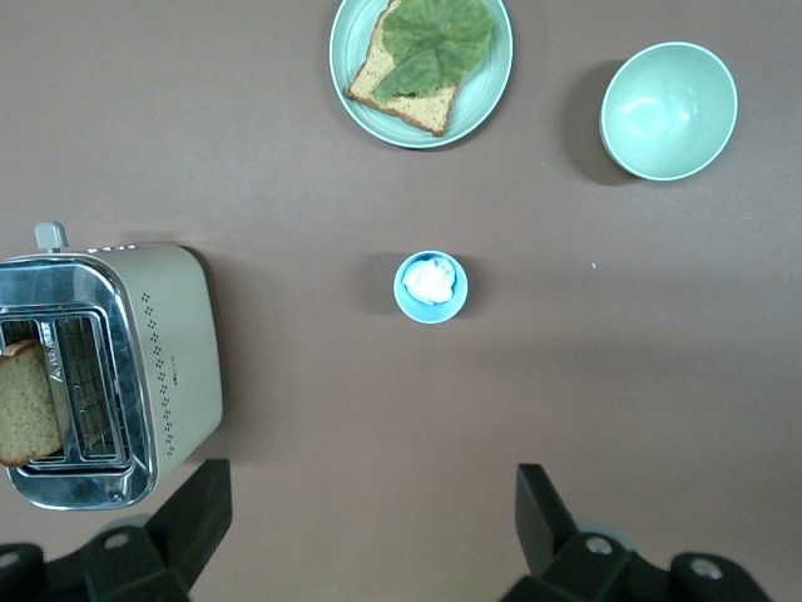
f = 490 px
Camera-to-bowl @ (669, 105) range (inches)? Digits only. 21
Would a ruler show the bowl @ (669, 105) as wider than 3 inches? yep
